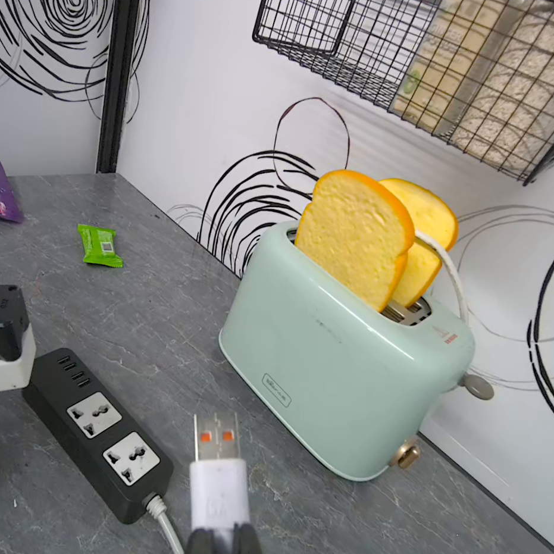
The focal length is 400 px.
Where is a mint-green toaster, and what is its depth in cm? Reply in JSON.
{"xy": [349, 371], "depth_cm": 35.0}
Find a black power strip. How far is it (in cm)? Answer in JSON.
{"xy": [127, 467], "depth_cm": 31.6}
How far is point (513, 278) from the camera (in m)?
0.43
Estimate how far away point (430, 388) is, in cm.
32.4
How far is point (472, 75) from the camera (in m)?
0.27
